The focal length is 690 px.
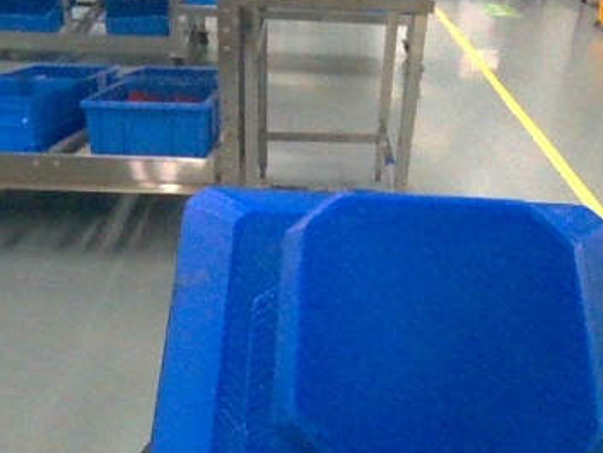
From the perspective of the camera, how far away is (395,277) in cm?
6.4

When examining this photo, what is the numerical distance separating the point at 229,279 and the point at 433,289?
0.063 ft

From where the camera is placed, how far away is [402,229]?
6.6 centimetres

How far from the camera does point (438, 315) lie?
0.206ft

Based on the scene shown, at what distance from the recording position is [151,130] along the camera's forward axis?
195.3 centimetres

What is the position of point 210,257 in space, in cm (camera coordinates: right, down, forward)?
(-0.9, 0.3, 6.7)

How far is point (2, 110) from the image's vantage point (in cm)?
196.3

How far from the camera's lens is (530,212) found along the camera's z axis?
7.1 centimetres

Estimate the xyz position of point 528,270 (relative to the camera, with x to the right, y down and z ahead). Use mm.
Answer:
(22, 4, 66)

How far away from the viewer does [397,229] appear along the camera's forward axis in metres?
0.066

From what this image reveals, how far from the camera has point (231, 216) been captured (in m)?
0.070

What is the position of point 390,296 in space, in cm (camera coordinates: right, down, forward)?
(0.8, 0.6, 6.3)

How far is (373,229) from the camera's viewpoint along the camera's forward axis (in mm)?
65

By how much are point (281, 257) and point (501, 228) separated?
2.2cm
